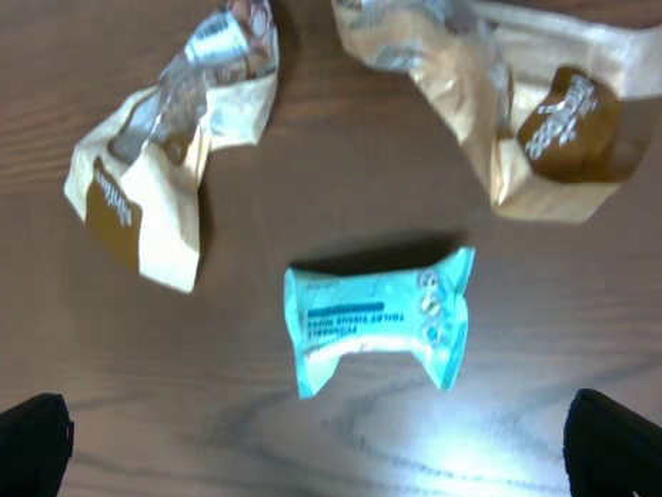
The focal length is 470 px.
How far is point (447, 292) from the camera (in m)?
0.28
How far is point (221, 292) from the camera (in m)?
0.35
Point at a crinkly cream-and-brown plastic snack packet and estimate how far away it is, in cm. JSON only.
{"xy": [544, 83], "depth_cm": 25.6}
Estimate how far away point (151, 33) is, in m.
0.36
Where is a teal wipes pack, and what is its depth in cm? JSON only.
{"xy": [394, 312], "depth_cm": 27.4}
